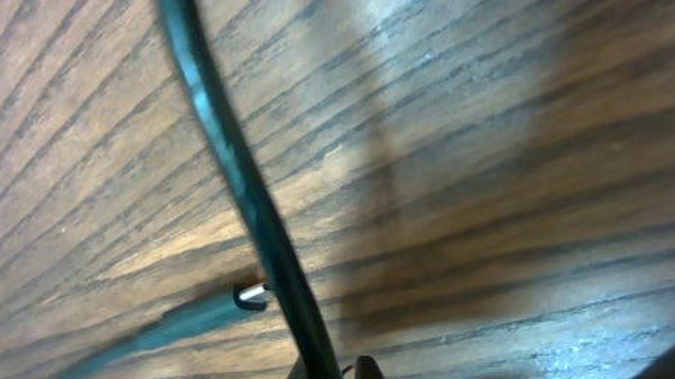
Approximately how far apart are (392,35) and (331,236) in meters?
0.043

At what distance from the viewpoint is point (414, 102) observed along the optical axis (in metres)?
0.084

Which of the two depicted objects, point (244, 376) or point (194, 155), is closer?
point (194, 155)

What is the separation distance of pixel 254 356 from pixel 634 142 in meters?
0.099

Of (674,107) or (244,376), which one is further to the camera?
(244,376)

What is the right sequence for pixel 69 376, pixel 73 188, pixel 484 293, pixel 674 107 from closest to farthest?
pixel 674 107 < pixel 484 293 < pixel 73 188 < pixel 69 376

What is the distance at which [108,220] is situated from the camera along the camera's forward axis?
0.414 ft

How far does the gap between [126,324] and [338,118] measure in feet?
0.314

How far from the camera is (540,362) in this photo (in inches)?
3.63

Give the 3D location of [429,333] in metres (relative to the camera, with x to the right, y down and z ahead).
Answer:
(0.020, 0.031, 0.100)

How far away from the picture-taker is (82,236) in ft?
0.436

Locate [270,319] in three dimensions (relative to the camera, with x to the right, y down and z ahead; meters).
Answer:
(-0.017, 0.032, 0.117)

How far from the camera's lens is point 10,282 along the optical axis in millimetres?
155

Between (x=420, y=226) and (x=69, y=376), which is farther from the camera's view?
(x=69, y=376)

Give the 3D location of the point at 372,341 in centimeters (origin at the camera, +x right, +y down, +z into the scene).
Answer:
(0.8, 3.5, 10.7)

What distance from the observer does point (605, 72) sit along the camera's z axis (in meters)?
0.071

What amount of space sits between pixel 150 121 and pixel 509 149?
0.078 m

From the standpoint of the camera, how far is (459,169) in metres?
0.085

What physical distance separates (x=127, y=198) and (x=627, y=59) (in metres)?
0.111

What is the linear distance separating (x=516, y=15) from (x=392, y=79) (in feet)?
0.074

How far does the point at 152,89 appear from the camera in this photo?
0.346 feet

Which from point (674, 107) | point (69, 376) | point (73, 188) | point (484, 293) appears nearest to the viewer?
point (674, 107)

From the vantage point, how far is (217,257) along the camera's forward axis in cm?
11.6
